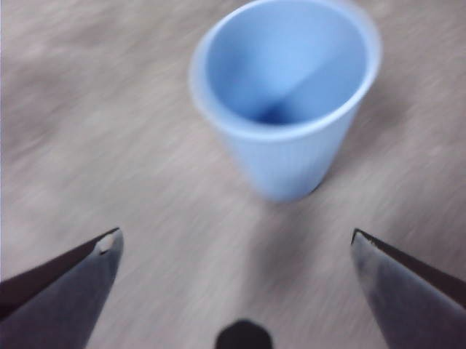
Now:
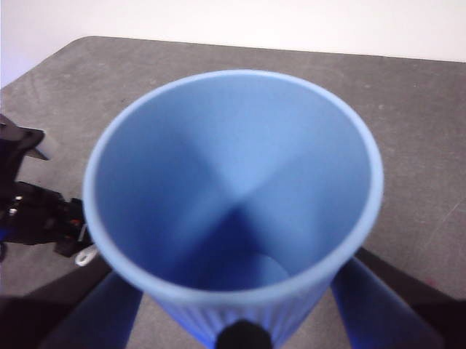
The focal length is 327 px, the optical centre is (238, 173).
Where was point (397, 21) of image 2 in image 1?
out of view
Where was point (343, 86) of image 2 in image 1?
out of view
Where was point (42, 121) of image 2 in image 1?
out of view
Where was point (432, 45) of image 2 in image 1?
out of view
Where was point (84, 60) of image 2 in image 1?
out of view
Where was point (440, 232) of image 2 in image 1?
out of view
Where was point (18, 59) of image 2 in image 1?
out of view
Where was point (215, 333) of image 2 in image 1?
moved
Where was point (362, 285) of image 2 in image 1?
on the gripper
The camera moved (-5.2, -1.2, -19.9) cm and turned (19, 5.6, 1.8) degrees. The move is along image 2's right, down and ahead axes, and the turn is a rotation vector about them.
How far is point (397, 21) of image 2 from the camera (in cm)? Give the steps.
Same point in image 1: out of view, so can't triangulate
Depth by eye ≈ 65.9 cm
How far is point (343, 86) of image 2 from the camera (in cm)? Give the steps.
Same point in image 1: out of view, so can't triangulate
Depth by eye ≈ 66.2 cm
